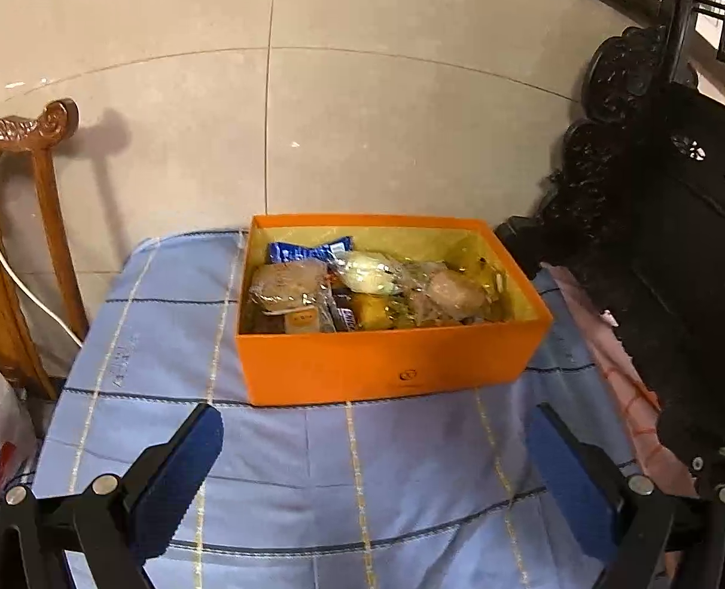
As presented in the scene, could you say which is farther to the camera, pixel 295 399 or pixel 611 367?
pixel 611 367

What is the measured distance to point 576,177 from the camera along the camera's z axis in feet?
1.58

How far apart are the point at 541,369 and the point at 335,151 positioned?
0.43 m

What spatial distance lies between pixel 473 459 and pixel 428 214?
0.41m

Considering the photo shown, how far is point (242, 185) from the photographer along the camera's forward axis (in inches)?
21.66

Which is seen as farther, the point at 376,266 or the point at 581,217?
the point at 581,217

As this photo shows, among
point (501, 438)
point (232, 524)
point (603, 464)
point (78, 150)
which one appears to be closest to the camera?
point (603, 464)

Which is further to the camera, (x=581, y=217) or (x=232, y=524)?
(x=581, y=217)

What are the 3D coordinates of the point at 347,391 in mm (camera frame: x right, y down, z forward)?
(-16, 102, 379)

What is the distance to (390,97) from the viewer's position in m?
0.48

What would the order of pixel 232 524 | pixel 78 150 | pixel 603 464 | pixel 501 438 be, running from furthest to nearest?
pixel 78 150 → pixel 501 438 → pixel 232 524 → pixel 603 464

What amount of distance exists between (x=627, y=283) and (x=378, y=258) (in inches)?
15.66

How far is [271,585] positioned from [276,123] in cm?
56.4

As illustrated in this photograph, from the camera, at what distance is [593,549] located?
5.8cm

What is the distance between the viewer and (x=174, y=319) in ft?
1.50

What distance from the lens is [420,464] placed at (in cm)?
34.4

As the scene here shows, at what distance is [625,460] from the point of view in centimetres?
34.6

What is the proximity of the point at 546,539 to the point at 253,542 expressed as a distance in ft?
0.94

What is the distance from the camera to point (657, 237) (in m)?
0.42

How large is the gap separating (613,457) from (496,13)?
2.043ft

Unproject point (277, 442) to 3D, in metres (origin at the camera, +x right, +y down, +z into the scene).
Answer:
(-0.088, 0.150, 0.347)

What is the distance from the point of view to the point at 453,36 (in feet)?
1.36

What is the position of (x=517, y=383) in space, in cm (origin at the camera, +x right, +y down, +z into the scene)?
(19.8, 11.4, 43.3)
